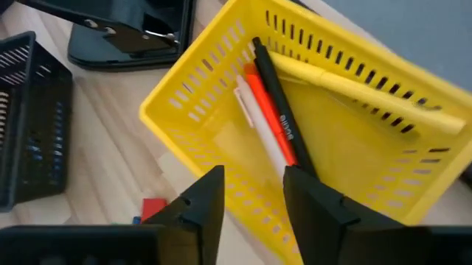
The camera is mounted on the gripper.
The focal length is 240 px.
Input: Could the fingertips reach the red eraser at (153, 205) by traveling at most 7 centimeters in a straight line?
[a] Yes
[b] No
Output: b
Input: Judging by the photo, is the yellow bin at (391, 161) left of the gripper fingertips or right of them?
[a] right
[b] left
Output: a
Input: In the picture, does the path from the yellow bin at (391, 161) to the red eraser at (153, 205) go down or up?
[a] up
[b] down
Output: b
